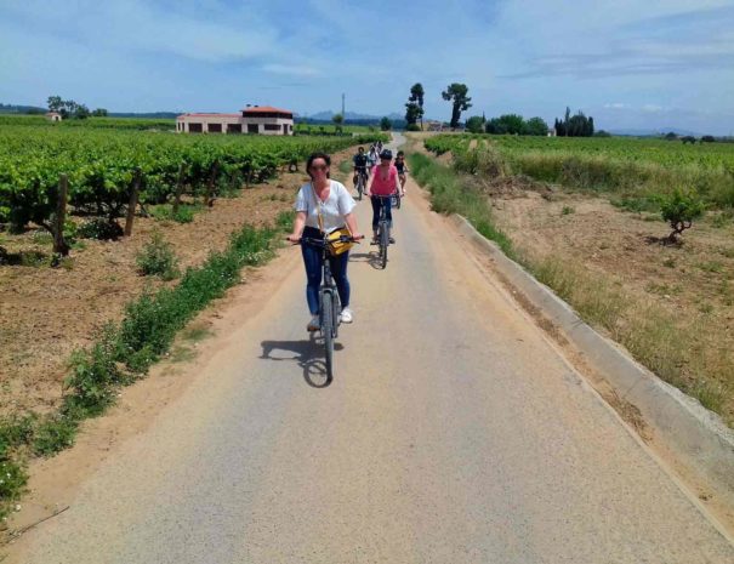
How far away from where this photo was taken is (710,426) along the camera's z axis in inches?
180

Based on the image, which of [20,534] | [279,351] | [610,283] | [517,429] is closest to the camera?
[20,534]

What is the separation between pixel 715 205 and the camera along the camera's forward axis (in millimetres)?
19109

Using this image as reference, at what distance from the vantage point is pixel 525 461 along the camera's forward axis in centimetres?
436

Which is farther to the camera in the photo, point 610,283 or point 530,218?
point 530,218

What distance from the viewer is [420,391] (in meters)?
5.51

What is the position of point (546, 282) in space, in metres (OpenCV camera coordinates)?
(2.79, 0.00, 9.39)

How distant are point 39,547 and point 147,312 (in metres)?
3.20

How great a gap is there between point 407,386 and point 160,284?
15.0 ft

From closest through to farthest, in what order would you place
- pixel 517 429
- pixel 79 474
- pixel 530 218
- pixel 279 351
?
1. pixel 79 474
2. pixel 517 429
3. pixel 279 351
4. pixel 530 218

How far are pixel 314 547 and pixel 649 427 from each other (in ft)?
10.5

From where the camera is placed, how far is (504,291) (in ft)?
30.9

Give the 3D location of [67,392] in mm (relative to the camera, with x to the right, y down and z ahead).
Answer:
(-2511, 925, 5062)

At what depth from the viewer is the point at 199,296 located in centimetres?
767

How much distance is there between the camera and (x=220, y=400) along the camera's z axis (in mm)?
5145

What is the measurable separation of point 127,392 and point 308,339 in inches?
83.9

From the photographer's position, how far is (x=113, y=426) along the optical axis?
4.65 m

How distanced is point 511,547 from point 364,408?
1922mm

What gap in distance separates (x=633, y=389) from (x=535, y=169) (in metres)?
23.1

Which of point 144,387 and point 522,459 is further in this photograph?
point 144,387

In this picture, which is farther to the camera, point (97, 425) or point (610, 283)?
point (610, 283)

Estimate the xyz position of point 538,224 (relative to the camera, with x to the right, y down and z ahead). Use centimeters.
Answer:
(493, -164, 1742)

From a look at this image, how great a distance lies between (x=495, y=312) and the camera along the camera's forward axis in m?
8.19
